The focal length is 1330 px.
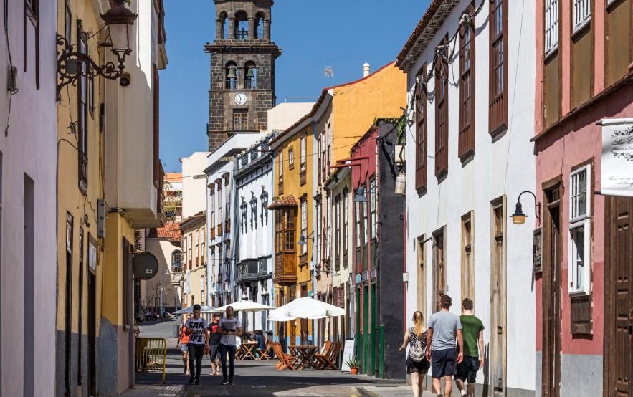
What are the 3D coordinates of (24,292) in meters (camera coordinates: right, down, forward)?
(-2.83, 0.91, 12.91)

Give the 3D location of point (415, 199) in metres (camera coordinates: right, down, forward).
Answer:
(2.08, 0.02, 27.97)

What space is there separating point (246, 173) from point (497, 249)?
44035 mm

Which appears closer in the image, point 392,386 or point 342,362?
point 392,386

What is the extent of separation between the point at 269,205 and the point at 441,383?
31.5 meters

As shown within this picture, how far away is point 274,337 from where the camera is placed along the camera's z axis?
56.0 m

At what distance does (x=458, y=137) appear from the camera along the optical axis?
75.2 feet

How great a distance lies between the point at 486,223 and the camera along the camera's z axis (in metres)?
20.5

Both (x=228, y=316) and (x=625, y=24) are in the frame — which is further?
(x=228, y=316)

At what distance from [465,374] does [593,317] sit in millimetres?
5748

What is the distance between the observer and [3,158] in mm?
11065

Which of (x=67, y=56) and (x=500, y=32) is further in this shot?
(x=500, y=32)

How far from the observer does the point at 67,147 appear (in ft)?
55.8

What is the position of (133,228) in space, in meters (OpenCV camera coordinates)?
(-3.81, 0.62, 27.81)

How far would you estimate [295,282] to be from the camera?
175 feet

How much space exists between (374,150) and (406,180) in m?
4.75

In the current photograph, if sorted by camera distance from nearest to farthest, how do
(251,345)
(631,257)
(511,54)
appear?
1. (631,257)
2. (511,54)
3. (251,345)

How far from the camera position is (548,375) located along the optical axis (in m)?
16.3

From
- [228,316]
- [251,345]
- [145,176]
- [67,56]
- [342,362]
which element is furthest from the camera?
[251,345]

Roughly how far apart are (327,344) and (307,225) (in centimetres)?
1112

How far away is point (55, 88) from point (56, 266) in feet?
6.75

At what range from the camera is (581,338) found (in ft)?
48.5

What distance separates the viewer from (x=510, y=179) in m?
18.7
